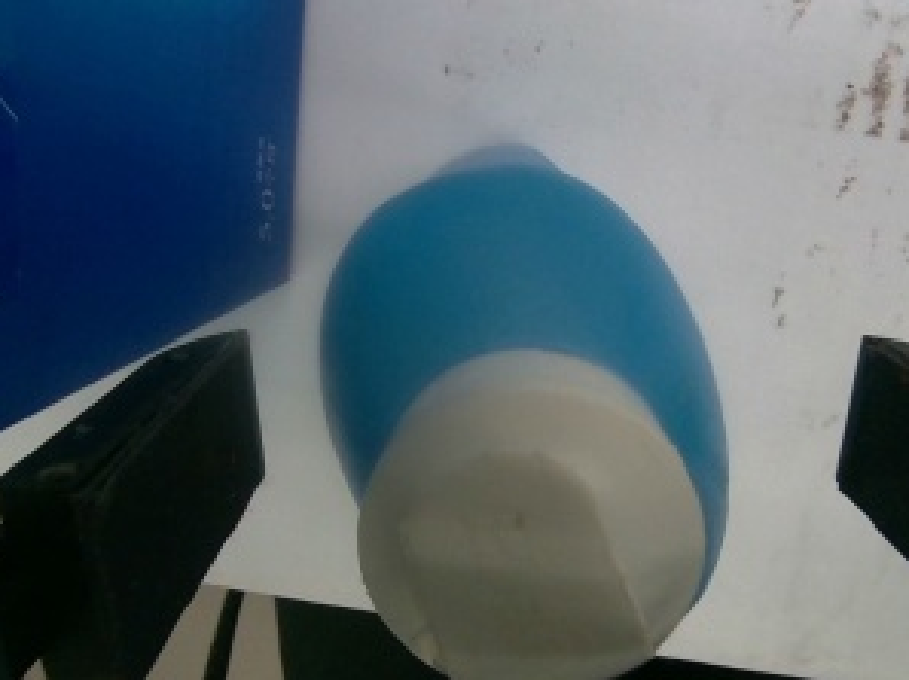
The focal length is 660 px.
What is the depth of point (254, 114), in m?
0.195
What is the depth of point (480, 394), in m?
0.062
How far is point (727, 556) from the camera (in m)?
0.271
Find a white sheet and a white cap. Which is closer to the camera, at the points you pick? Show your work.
White sheet: pixel (687, 102), depth ≈ 23.0 cm
White cap: pixel (523, 513), depth ≈ 5.4 cm
Compare the depths: 5.4 < 23.0
Answer: white cap
